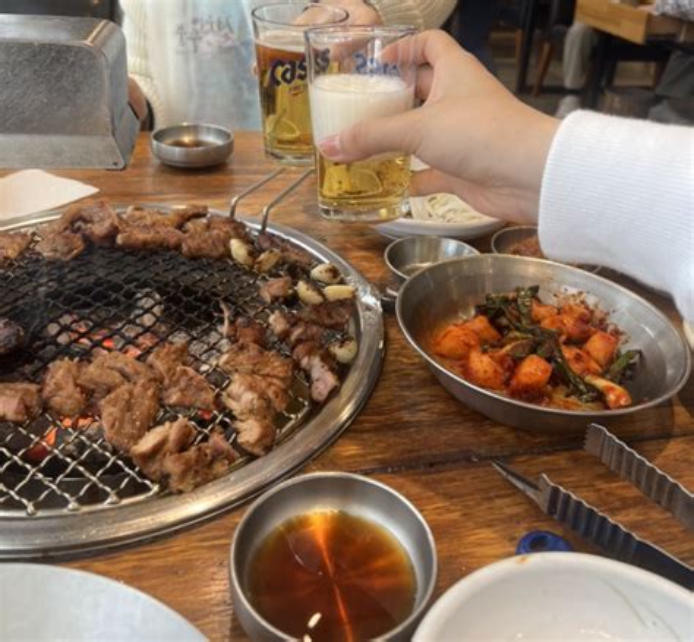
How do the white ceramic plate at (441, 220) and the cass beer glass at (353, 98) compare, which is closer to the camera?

Pretty sure it's the cass beer glass.

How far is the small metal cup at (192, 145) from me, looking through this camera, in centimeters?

About 92.4 cm.

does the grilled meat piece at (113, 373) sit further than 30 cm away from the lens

Yes.

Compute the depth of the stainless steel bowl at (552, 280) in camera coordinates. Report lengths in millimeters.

I'd estimate 701 mm.

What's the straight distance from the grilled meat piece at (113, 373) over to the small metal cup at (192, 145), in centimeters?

About 34.6 cm apart.

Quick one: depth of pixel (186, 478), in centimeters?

56.5 cm from the camera.

